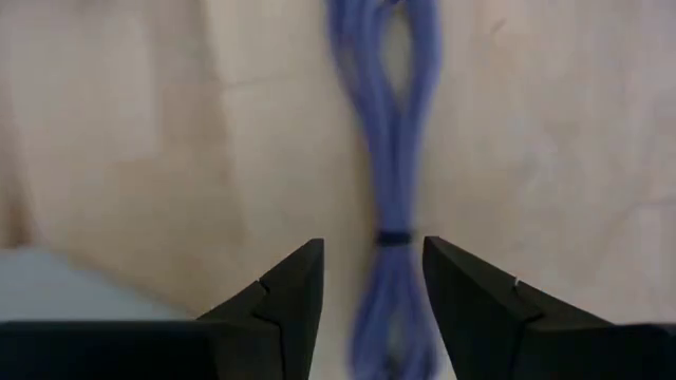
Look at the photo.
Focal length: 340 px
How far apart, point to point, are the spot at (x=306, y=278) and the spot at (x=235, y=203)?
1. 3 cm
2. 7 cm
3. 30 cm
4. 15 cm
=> 2
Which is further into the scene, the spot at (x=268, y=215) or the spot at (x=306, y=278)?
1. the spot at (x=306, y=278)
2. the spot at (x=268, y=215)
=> 2
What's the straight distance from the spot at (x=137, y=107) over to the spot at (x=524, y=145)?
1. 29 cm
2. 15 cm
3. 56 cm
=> 2
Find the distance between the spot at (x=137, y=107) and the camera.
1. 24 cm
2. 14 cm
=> 2
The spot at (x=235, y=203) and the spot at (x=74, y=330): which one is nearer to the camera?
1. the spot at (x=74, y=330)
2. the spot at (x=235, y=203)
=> 1
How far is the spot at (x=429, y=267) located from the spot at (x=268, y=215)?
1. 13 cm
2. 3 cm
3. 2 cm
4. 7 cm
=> 4
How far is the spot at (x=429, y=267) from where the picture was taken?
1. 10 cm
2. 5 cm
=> 1
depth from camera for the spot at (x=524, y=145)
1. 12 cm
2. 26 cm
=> 1
